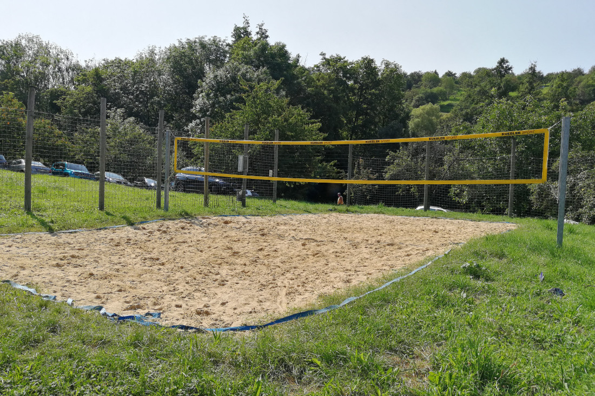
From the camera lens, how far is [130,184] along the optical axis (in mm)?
10148

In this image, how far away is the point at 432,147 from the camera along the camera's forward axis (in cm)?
1666

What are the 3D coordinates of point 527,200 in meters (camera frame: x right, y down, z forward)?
(6.20, 0.07, 10.46)

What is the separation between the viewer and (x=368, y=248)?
18.1ft

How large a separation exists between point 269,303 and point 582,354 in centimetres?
223

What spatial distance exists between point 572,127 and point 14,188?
1879 cm

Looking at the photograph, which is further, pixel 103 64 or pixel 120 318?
pixel 103 64

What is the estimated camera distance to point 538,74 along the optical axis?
115ft

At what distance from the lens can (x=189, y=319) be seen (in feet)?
9.89

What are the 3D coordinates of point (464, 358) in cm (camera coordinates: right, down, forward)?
(92, 89, 214)

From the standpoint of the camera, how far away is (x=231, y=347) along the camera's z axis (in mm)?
2395

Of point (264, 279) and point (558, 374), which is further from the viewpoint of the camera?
point (264, 279)

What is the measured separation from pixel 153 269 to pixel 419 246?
3585mm

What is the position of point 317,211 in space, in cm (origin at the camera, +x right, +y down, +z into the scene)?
(49, 34, 971)

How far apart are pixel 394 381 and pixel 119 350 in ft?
5.25

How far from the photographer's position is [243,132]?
15234 millimetres

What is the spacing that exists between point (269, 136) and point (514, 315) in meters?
13.0

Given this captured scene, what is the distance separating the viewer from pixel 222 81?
22.2 meters

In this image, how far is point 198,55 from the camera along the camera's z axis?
32844 millimetres

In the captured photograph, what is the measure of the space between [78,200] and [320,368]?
7.55 meters

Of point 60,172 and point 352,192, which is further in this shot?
point 352,192

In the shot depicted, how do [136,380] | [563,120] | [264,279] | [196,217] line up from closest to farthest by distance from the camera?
[136,380] < [264,279] < [563,120] < [196,217]

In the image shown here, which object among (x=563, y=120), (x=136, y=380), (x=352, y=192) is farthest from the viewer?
(x=352, y=192)
